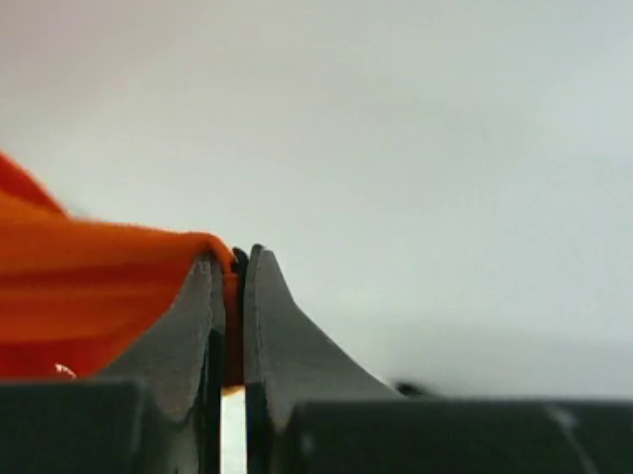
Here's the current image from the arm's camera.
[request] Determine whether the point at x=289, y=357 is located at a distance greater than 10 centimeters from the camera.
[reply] No.
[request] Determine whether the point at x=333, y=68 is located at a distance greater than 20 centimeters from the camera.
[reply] Yes.
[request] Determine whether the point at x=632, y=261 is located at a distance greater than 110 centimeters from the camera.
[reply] No.
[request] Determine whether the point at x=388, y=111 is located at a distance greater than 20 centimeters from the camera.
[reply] Yes.
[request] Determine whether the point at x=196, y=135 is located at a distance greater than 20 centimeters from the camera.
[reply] Yes.
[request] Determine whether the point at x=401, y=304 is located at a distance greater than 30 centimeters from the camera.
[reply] Yes.
